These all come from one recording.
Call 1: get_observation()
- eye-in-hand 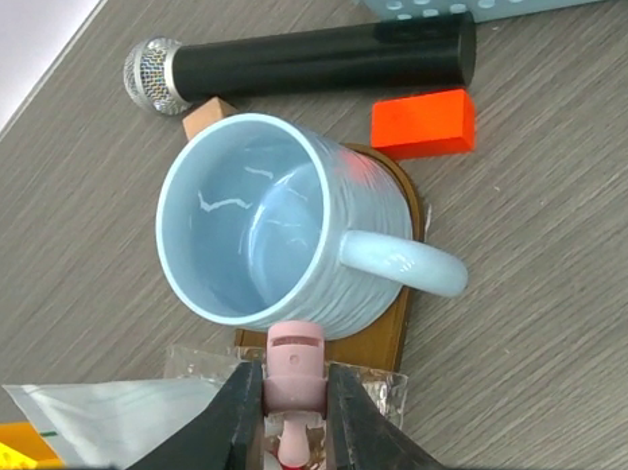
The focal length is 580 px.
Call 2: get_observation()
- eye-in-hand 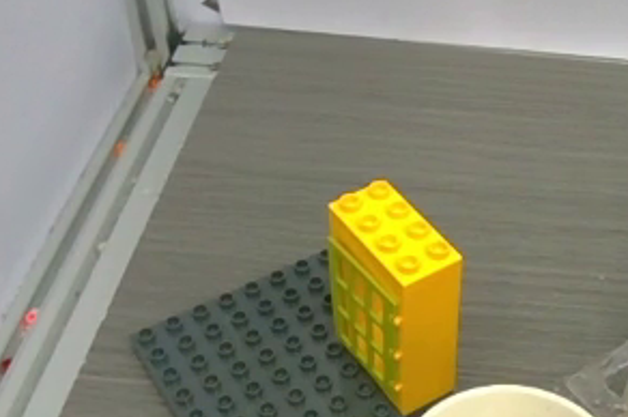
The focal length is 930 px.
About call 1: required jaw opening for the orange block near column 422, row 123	3 cm
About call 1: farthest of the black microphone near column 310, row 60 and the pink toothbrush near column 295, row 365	The black microphone
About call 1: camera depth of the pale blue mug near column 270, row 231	33 cm
